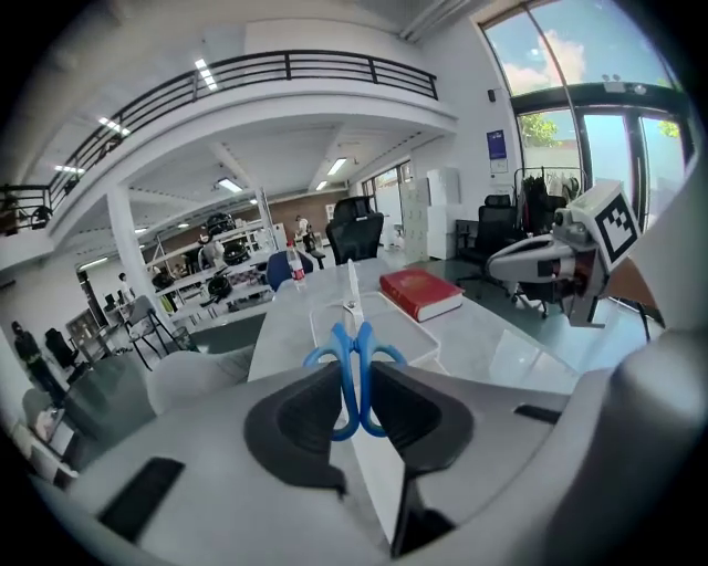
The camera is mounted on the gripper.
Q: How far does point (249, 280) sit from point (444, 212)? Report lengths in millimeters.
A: Approximately 3458 mm.
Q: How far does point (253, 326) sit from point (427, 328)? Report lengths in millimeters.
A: Approximately 2232 mm.
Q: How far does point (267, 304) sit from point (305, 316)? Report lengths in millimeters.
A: Approximately 2382 mm.
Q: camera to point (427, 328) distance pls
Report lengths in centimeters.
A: I'd say 41.7 cm.
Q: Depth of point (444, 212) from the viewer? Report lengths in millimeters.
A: Maybe 2603 mm.
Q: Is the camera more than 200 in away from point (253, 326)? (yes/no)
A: No
